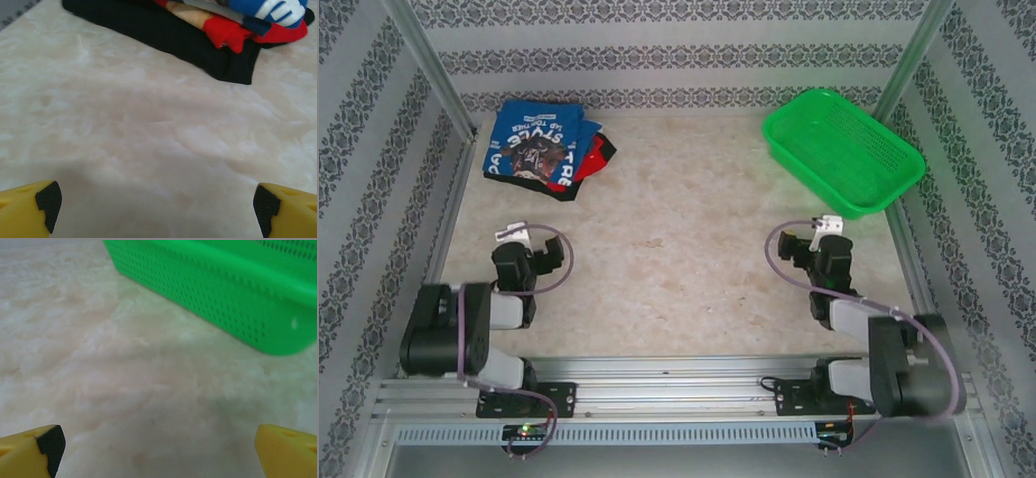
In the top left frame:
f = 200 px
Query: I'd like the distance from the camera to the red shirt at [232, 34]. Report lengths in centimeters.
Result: 18.1 centimeters
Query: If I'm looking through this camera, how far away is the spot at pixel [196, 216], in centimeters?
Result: 12.9 centimeters
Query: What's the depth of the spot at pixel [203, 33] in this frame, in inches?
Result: 8.0 inches
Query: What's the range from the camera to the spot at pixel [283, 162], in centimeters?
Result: 15.8 centimeters
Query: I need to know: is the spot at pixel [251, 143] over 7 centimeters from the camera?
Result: yes
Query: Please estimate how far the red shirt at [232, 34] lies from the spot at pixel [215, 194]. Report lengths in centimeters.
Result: 14.2 centimeters
